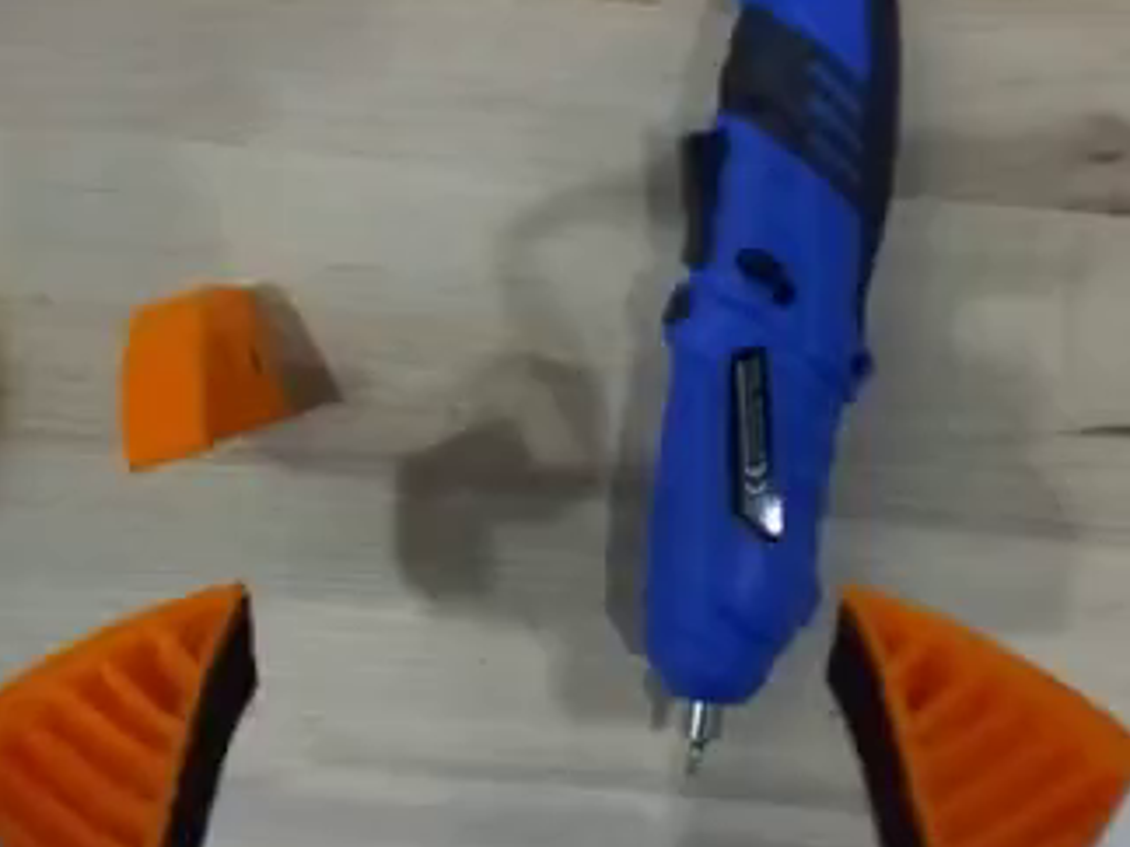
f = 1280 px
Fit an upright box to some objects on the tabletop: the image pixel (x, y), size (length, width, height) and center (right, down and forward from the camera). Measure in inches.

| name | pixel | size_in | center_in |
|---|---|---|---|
| orange plastic block | [197, 365] | [1.5, 1.1, 3.4] | [-3.7, -0.6, 13.0] |

